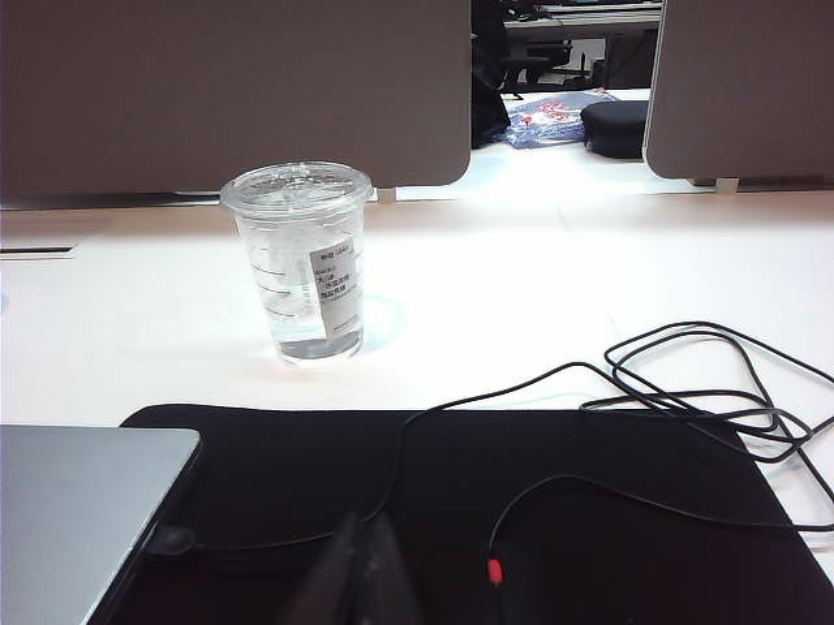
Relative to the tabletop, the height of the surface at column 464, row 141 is 7.3 centimetres.
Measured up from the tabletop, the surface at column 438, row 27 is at 19.0 centimetres.
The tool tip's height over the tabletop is 15.1 centimetres.
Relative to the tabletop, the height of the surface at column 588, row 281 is 0.0 centimetres.
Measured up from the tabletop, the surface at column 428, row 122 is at 9.6 centimetres.
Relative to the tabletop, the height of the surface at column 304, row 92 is 13.2 centimetres.
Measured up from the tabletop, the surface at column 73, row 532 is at 2.4 centimetres.
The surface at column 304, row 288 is 6.4 centimetres above the tabletop.
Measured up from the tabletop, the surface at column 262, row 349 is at 0.0 centimetres.
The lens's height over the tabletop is 23.0 centimetres.
